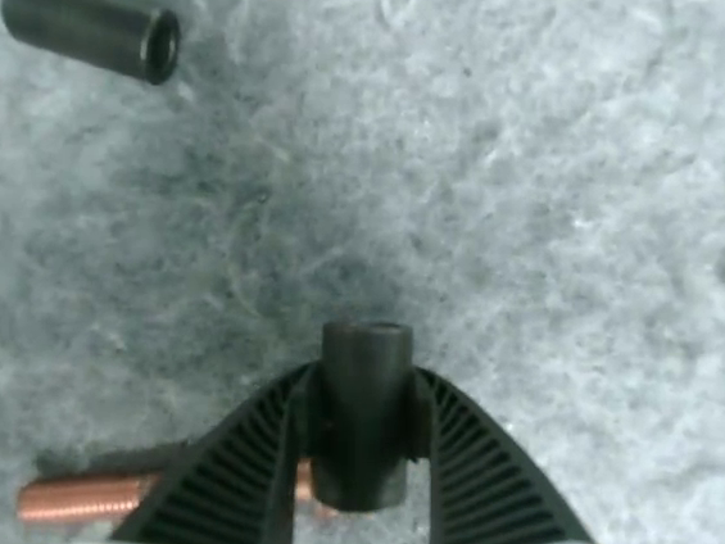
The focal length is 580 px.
Check: the spot at pixel column 119, row 382 nearer than 200 mm to camera? Answer: Yes
Give an estimate of the distance between the spot at pixel column 276, row 246 and the spot at pixel column 706, row 178. Measure in mm. Just the number. Answer: 105
Find the real distance, not the image one, between the spot at pixel column 385, row 261 and the spot at pixel column 519, row 135. Measure in mm. Just the number. Answer: 44
Which would the camera see as farther away: the spot at pixel column 372, row 481 or the spot at pixel column 276, row 246? Answer: spot at pixel column 276, row 246
Depth estimate for the spot at pixel column 706, row 178, please. Measure in mm. Just the number. Answer: 137
